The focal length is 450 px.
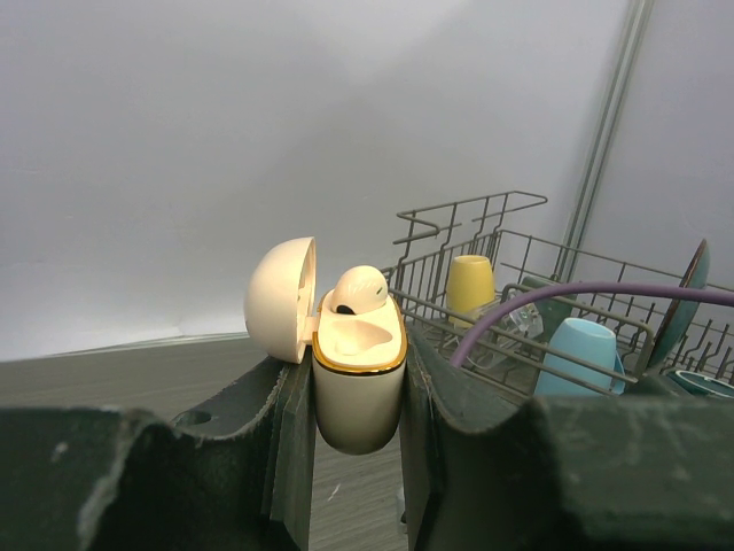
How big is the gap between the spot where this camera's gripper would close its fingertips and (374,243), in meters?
0.65

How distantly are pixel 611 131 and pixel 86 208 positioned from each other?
3.134 ft

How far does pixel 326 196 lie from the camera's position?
2.363 ft

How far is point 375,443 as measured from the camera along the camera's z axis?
110 mm

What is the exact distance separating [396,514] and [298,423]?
1.236 feet

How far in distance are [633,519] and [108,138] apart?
663mm

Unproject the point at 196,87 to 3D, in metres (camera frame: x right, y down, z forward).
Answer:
(-0.224, -0.249, 0.585)

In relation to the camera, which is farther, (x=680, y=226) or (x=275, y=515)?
(x=680, y=226)

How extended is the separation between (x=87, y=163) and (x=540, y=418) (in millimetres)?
662

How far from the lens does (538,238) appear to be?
0.97 metres

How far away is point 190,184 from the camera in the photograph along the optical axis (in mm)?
625

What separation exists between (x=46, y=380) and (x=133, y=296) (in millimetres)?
155

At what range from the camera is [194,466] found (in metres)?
0.04

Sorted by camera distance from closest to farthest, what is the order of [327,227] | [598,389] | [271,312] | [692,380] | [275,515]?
[275,515]
[271,312]
[598,389]
[692,380]
[327,227]

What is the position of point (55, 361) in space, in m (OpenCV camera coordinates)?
(-0.399, 0.106, 0.568)

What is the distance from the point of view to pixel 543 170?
904 mm

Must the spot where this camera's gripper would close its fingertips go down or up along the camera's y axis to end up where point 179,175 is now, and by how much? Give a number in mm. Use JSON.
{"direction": "up", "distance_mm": 159}

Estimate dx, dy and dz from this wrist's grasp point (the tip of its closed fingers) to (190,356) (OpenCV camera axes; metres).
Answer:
(-0.242, 0.090, 0.472)

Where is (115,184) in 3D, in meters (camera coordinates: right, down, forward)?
(-0.331, -0.123, 0.584)

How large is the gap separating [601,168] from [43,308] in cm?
102.5

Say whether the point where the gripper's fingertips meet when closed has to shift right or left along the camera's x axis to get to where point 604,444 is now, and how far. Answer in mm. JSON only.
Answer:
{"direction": "right", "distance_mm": 20}

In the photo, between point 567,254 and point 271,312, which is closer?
point 271,312

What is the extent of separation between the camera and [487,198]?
834mm

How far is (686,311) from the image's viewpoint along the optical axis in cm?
57.4

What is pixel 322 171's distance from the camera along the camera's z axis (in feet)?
2.30

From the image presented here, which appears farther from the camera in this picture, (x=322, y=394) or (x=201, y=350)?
(x=201, y=350)

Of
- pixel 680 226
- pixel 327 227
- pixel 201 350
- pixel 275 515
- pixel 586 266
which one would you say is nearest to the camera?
pixel 275 515
